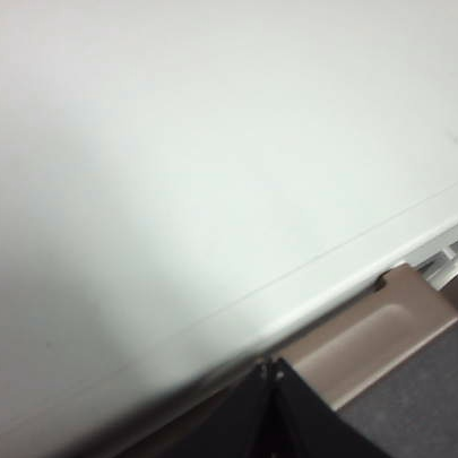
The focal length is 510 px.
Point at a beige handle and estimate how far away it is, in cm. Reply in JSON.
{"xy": [382, 339], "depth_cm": 16.3}
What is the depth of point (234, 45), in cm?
20.2
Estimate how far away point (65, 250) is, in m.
0.145
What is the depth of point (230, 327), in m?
0.144
